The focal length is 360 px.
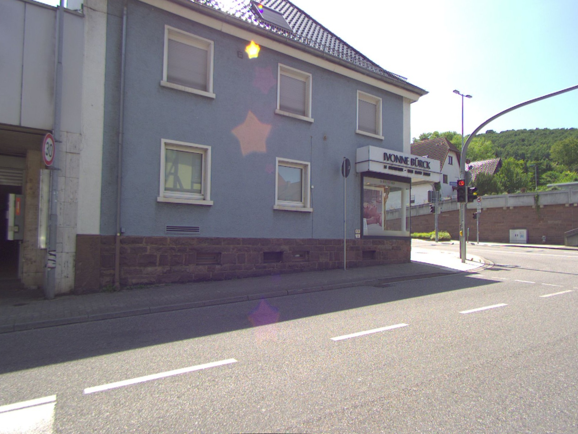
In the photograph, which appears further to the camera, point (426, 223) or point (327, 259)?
point (426, 223)

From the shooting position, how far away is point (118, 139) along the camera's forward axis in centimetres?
780

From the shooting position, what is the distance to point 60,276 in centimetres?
711

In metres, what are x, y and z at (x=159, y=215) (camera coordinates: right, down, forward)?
(-3.11, -0.04, 8.38)

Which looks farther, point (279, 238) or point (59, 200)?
point (279, 238)

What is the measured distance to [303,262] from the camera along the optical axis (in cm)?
1087

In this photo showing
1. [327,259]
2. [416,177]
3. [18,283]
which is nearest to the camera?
[18,283]

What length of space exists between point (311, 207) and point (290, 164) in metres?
1.44

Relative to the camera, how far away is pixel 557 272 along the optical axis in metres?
11.5

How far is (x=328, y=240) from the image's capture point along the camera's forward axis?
37.8 feet

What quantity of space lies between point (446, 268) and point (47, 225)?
1151 centimetres

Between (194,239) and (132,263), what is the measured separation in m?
1.57

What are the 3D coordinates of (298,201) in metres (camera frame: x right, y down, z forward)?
(0.27, -0.46, 11.09)

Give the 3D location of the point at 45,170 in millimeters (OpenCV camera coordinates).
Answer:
(-5089, -938, 7191)

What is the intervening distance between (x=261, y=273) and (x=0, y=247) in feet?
73.3

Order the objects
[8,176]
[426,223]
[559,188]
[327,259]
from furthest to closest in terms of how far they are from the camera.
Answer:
[426,223]
[559,188]
[327,259]
[8,176]

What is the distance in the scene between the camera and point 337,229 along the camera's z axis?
38.8 feet

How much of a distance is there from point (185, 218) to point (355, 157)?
20.7 feet

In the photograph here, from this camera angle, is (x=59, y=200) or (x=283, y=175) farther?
(x=283, y=175)

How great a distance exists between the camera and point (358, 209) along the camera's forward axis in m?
12.4

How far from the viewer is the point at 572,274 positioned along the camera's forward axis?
11.1m

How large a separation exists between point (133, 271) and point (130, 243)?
1.96 ft

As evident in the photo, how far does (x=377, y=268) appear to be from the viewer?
11551 mm
